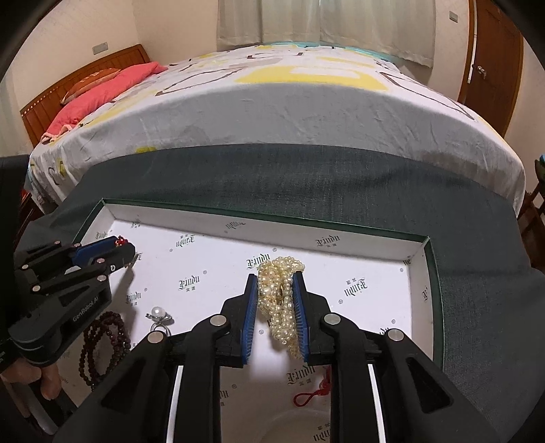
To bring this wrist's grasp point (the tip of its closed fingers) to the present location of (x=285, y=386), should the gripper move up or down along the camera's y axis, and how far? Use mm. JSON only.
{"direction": "down", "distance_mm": 63}

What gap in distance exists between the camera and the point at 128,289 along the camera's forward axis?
14.9cm

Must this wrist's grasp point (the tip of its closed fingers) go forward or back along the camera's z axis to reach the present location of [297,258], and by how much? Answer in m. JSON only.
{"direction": "forward", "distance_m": 0.030}

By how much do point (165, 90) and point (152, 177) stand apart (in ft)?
1.067

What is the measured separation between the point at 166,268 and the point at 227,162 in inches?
6.49

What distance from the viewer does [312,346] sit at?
0.067 metres

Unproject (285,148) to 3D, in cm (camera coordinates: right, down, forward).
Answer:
(1.5, -11.2, 27.7)

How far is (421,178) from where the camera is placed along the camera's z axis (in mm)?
232

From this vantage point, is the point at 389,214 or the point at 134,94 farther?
the point at 134,94

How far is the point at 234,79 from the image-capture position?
31.1cm

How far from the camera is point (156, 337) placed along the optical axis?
0.204 ft

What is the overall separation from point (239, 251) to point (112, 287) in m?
0.134

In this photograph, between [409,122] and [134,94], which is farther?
[134,94]

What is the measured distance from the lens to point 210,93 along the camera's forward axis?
27.5 centimetres

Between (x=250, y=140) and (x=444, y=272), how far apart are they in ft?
1.014

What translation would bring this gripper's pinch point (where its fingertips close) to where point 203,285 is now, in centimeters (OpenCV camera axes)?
(-5.6, 0.7, 2.2)

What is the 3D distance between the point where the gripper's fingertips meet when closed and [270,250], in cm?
4.1

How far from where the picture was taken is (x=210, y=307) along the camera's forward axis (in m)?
0.140

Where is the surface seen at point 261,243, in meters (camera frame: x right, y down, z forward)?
(-0.011, 0.012, 0.169)

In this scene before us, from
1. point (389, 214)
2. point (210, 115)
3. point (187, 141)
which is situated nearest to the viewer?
point (389, 214)

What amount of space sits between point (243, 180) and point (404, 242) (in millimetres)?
184

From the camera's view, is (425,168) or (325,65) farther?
(325,65)

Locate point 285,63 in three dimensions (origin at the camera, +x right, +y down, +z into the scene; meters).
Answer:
(0.026, -0.423, 0.413)

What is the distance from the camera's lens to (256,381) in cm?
10.7

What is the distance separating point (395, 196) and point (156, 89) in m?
0.680

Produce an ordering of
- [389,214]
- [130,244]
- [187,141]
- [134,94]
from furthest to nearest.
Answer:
1. [134,94]
2. [187,141]
3. [389,214]
4. [130,244]

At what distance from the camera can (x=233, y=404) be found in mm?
97
